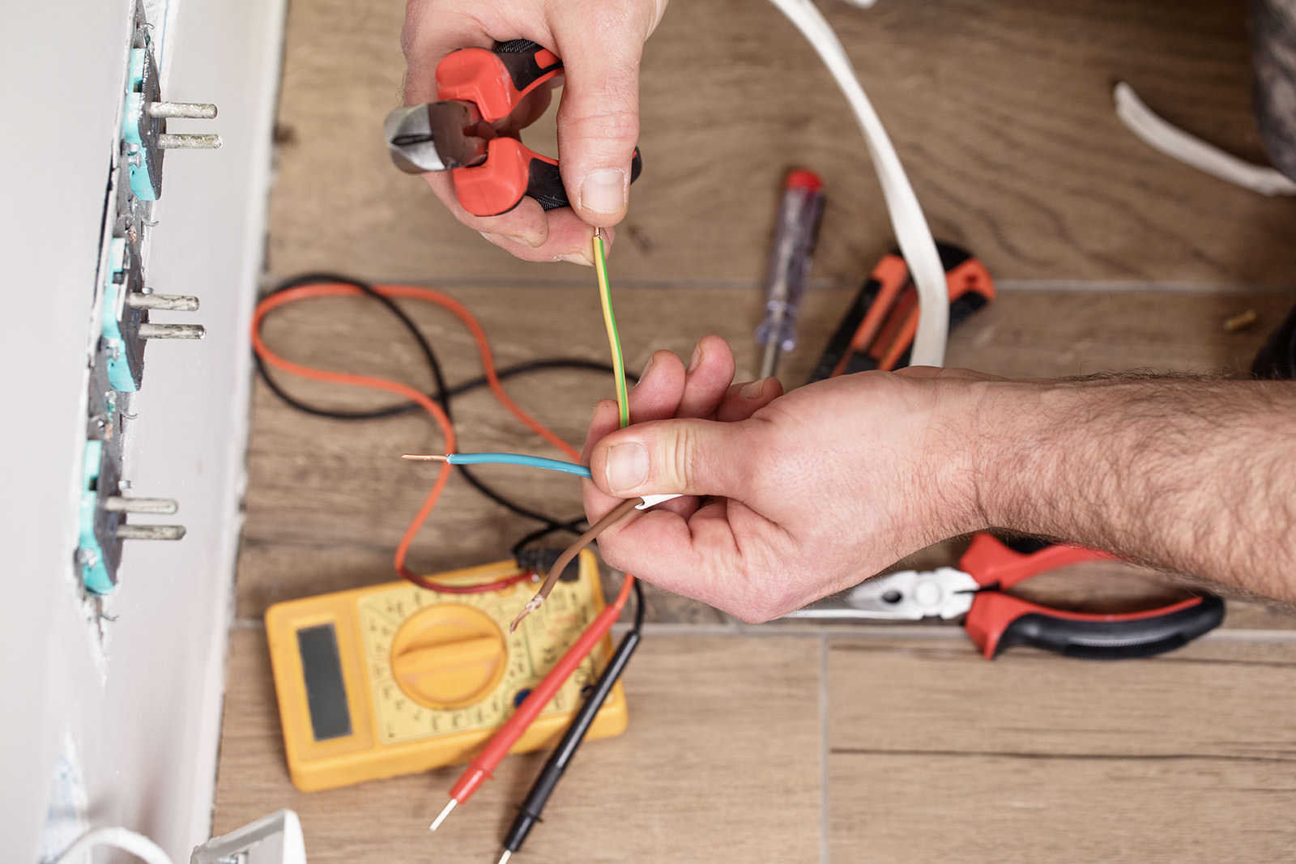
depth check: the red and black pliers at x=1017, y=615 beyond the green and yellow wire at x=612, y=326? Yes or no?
yes
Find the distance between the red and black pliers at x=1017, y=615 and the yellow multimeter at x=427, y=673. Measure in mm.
219
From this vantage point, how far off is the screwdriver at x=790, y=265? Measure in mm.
636
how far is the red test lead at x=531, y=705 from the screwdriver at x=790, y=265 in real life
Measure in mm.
211
